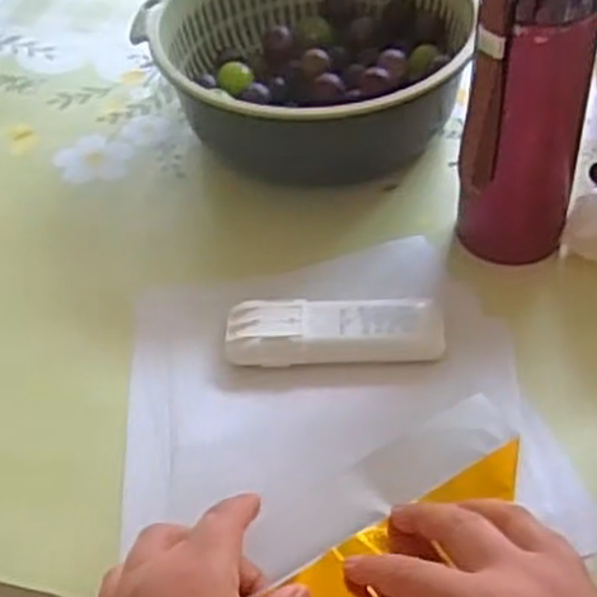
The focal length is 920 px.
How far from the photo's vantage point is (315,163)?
2.105 ft

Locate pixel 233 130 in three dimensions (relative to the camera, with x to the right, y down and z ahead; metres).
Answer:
(-0.045, -0.116, 0.658)

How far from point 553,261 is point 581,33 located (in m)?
0.15

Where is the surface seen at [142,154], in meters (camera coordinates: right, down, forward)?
(-0.113, -0.103, 0.686)

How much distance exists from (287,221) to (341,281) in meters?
0.07

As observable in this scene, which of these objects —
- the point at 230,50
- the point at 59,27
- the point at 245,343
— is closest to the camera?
the point at 245,343

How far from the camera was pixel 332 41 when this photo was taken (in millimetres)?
724

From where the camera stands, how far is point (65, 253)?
622 millimetres

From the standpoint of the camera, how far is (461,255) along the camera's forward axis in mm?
587

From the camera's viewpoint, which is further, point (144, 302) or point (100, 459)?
point (144, 302)

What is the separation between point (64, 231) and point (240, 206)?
0.397 feet

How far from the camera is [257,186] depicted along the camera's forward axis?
0.65m

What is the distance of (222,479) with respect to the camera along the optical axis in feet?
1.58

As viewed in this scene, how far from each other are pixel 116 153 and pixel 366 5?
0.23 metres

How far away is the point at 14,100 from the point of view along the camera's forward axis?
0.75 metres

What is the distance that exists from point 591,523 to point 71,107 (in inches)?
19.73

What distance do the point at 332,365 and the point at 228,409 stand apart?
0.213 ft

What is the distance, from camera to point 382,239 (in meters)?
0.61

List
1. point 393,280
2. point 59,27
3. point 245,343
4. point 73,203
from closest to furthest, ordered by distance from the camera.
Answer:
point 245,343, point 393,280, point 73,203, point 59,27

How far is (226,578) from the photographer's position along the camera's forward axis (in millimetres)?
372

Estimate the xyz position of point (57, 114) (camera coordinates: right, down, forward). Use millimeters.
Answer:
(-184, -139, 728)

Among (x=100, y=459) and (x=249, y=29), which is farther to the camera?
(x=249, y=29)

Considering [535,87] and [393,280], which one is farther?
[393,280]
